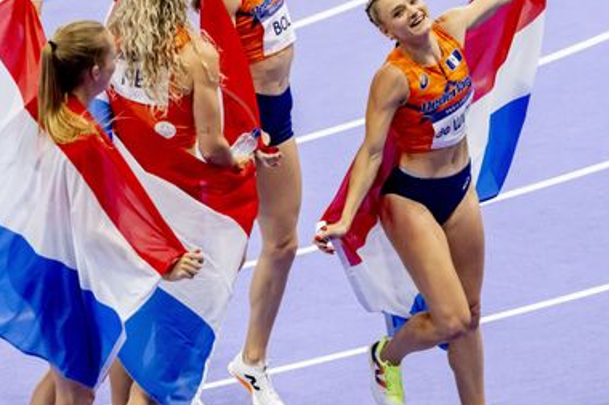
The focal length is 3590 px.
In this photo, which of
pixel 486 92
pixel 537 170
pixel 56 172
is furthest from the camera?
pixel 537 170

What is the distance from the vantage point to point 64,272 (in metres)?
14.8

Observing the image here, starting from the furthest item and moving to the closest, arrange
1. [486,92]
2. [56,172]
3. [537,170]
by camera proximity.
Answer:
[537,170], [486,92], [56,172]

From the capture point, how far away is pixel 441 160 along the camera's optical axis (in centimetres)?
1620

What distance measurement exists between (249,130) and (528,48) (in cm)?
199

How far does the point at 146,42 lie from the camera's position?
15.2 metres

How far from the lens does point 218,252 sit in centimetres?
1622

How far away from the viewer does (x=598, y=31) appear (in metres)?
24.6

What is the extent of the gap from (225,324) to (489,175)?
2206 mm

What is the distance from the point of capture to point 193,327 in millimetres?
15812

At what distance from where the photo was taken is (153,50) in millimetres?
15291

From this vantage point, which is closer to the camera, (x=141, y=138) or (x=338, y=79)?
(x=141, y=138)

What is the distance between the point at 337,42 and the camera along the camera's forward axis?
970 inches

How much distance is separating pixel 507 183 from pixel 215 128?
20.2 ft

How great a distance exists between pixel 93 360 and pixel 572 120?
8360 mm

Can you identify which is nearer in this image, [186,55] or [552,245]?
[186,55]

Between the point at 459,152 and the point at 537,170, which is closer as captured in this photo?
the point at 459,152

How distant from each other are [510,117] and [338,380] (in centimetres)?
167

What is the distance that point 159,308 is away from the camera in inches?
617

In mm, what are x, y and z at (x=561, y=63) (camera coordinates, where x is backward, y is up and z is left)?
(-23991, 933, -1721)

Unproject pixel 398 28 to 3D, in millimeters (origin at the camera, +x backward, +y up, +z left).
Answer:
(-15750, 767, -412)

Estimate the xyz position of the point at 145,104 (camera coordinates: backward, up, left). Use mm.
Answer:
(-15754, 429, 700)

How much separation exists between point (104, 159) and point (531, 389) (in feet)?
13.6
